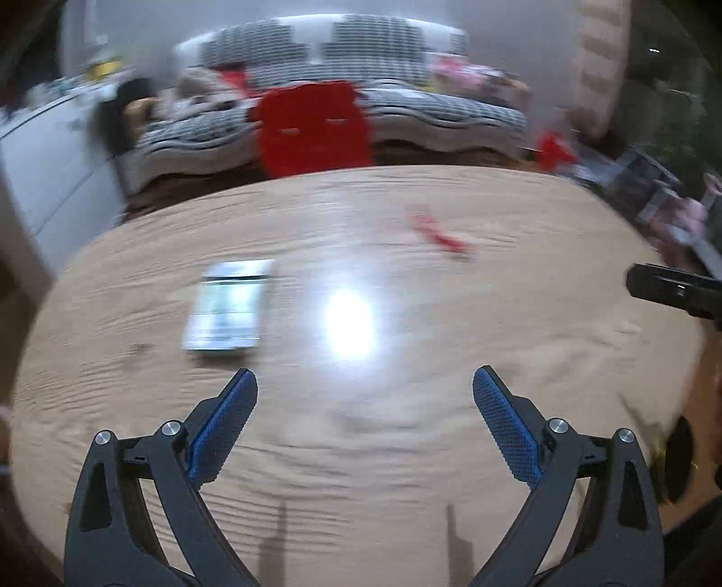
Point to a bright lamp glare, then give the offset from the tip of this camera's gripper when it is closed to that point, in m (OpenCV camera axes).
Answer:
[349, 323], offset (-0.010, -0.010, 0.098)

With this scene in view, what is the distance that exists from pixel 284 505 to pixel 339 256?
0.231m

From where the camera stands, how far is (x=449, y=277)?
26.6cm

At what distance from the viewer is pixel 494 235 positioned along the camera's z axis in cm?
31.9

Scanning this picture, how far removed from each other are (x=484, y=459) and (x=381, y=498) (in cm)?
7.5

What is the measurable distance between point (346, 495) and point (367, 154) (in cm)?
79.1

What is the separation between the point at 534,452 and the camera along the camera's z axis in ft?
0.186

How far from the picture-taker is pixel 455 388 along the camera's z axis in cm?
19.0

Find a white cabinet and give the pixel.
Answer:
[49, 158]

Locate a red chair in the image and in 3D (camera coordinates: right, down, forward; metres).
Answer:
(313,128), at (-0.130, -0.439, 0.642)

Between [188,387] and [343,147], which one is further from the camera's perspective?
[343,147]

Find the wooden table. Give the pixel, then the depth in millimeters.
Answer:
(361, 428), 171 millimeters

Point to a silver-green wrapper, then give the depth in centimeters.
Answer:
(227,309), 23.3 centimeters

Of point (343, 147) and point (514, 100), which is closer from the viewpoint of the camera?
point (343, 147)

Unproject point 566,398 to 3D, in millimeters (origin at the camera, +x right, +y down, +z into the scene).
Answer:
(175, 90, 176)

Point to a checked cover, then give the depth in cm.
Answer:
(368,60), 104.6 cm

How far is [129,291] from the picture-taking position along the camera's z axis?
0.246 meters

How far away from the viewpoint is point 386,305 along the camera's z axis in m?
0.242

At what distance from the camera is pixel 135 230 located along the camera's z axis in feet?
1.085

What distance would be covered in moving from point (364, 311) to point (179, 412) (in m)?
0.178

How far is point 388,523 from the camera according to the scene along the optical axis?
0.415ft

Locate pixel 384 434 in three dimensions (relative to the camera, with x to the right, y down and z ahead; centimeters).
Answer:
(1.5, 9.4, 16.8)

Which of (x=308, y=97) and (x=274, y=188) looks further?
(x=308, y=97)
